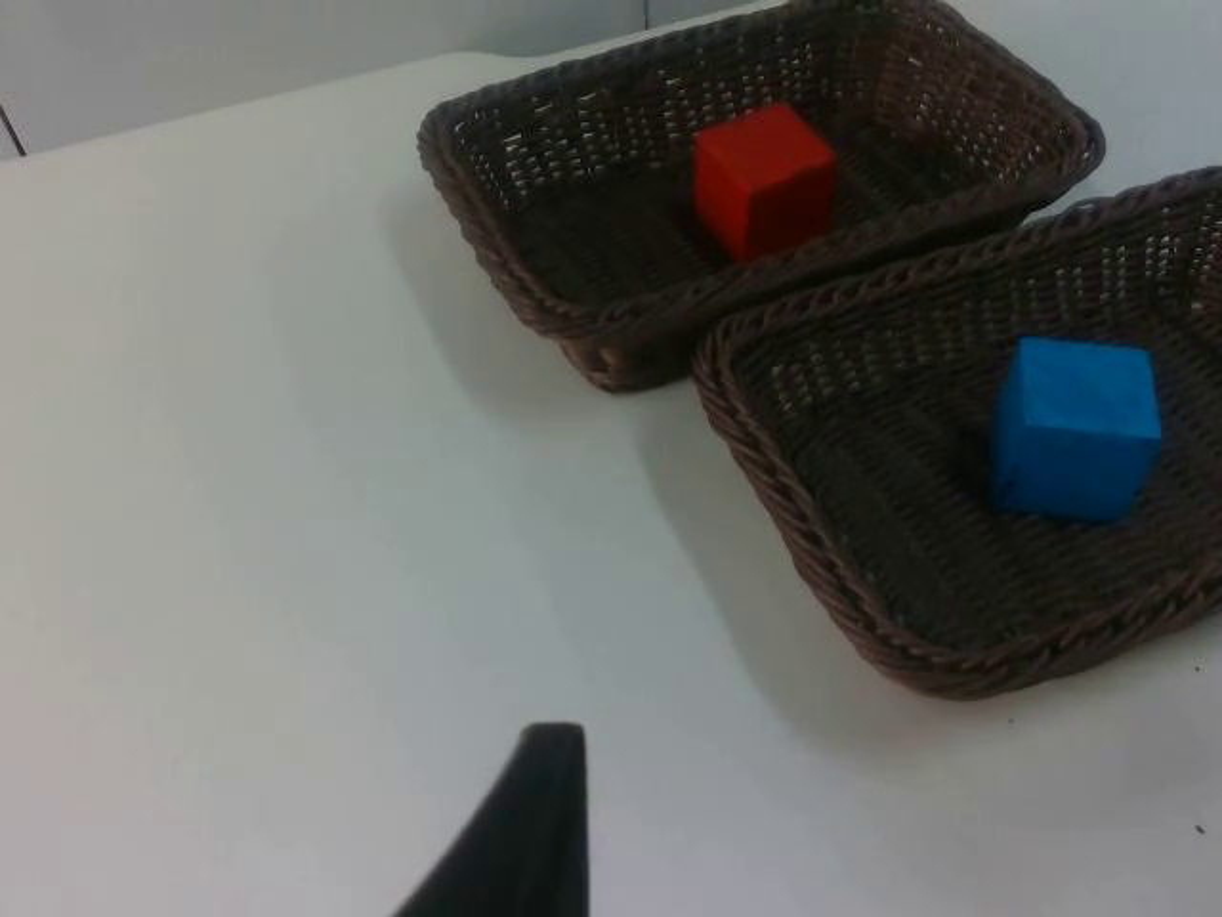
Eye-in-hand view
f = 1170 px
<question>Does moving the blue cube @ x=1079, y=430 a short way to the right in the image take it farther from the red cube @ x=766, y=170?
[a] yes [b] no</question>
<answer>[a] yes</answer>
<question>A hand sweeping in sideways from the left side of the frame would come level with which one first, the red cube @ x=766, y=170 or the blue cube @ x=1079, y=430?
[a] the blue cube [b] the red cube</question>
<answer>[b] the red cube</answer>
